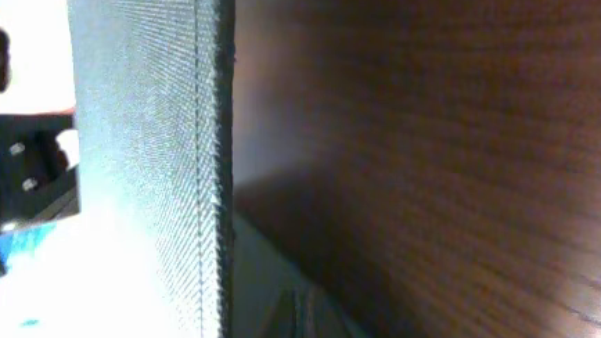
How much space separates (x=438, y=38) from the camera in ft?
0.348

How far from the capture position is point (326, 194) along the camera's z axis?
17.3cm

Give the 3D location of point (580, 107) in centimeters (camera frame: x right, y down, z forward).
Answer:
(5.2, -1.1, 8.3)

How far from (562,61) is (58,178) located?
0.865ft

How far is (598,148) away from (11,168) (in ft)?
0.911

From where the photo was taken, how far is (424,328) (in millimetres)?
145

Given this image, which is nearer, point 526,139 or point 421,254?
point 526,139

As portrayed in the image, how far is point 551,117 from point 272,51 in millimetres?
114

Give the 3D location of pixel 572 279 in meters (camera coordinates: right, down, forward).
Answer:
(0.057, 0.023, 0.095)

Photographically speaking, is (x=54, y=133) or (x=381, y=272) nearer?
(x=381, y=272)

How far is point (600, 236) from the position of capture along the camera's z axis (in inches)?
3.43

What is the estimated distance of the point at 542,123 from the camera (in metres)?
0.090

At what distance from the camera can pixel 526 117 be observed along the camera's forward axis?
0.093m

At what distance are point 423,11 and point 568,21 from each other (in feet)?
0.116

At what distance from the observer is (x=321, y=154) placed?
0.550 ft

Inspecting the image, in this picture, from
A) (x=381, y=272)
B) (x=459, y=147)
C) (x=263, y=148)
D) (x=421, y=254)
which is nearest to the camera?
(x=459, y=147)

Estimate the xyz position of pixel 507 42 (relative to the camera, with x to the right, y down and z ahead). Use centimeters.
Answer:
(4.2, -2.6, 9.1)

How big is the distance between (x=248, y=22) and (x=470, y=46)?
0.111 meters

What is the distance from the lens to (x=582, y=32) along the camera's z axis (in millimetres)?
79

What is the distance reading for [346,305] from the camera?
185 mm

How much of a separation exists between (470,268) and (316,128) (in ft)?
0.238

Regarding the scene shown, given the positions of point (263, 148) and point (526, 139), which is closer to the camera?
point (526, 139)

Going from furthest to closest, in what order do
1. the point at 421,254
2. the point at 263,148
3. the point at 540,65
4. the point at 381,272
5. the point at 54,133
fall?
the point at 54,133
the point at 263,148
the point at 381,272
the point at 421,254
the point at 540,65
